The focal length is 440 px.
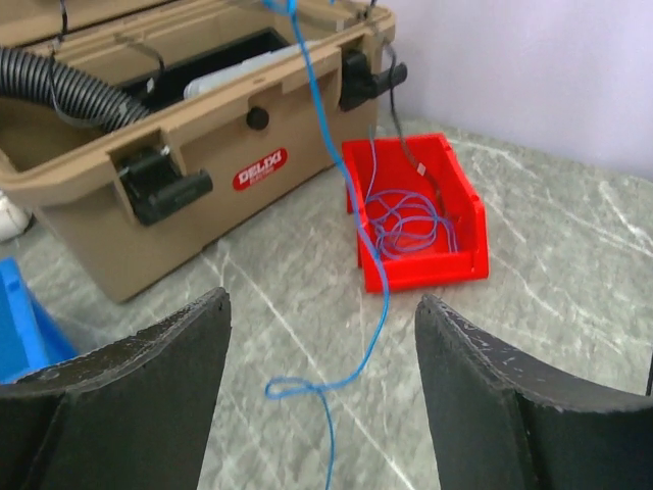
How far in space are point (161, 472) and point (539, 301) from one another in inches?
16.29

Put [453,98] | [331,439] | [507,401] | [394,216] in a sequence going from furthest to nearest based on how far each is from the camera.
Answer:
1. [453,98]
2. [394,216]
3. [331,439]
4. [507,401]

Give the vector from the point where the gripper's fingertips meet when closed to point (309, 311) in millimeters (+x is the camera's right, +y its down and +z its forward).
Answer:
(-15, 48, 287)

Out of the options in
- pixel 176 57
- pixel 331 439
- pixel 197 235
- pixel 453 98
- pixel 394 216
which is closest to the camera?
pixel 331 439

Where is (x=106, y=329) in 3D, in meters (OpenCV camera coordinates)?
(-0.216, 0.083, 0.437)

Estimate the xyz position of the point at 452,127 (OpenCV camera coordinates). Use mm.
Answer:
(191, -178, 661)

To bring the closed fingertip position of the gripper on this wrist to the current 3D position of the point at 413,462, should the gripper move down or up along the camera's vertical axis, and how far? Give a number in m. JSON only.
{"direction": "down", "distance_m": 0.147}

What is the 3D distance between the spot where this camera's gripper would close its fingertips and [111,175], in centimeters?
26.5

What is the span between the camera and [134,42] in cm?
52.5

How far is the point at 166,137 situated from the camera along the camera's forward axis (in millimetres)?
369

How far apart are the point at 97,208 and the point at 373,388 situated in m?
0.276

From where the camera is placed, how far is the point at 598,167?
0.572 metres

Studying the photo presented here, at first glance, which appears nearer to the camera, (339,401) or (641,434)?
(641,434)

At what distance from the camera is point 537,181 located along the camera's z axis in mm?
558

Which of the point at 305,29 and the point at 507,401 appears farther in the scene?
the point at 305,29

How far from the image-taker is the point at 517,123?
2.102ft

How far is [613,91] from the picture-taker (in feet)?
1.792

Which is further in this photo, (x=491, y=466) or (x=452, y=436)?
(x=452, y=436)

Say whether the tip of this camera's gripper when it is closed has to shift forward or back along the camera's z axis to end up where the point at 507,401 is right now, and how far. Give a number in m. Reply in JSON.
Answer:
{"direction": "back", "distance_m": 0.082}

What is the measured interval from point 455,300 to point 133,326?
320 millimetres

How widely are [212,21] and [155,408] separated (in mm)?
598

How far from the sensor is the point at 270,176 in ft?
1.692

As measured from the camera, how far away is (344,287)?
0.455m

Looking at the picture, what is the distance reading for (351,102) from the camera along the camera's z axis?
1.644 ft

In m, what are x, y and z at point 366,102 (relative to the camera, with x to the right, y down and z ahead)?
(0.052, -0.181, 0.560)

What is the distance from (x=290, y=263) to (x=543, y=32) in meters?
0.434

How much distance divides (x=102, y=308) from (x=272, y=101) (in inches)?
10.81
